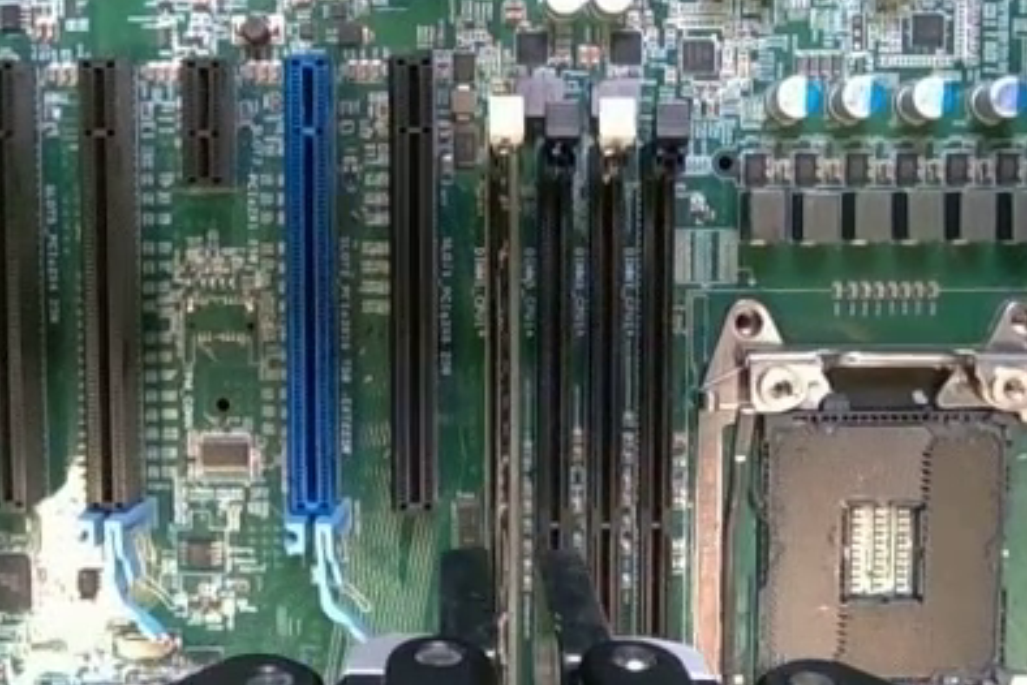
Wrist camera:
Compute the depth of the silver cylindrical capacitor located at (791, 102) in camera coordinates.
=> 0.200 metres
